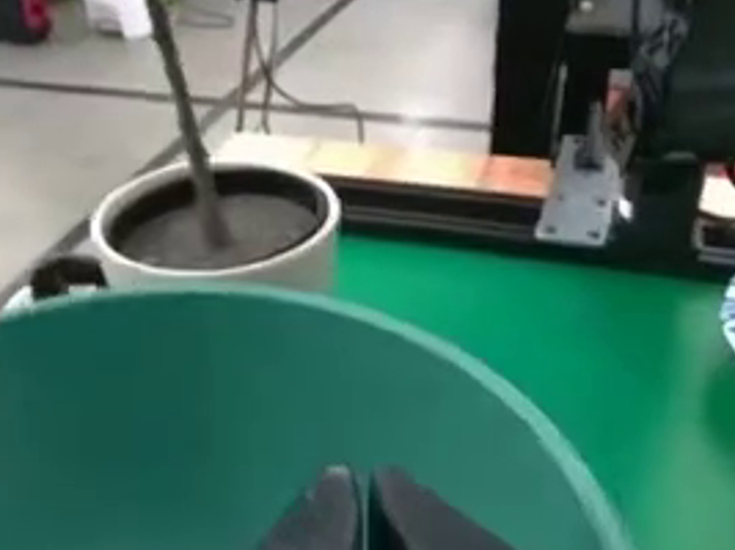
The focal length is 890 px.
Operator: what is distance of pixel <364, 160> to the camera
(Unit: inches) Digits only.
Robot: 34.0
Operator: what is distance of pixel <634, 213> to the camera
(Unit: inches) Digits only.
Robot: 26.7
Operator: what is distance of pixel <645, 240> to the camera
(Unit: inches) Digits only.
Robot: 26.8
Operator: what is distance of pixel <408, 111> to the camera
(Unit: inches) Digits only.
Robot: 127.7
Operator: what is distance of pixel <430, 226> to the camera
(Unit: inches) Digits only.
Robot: 28.8
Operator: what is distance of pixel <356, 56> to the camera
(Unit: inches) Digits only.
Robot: 146.5
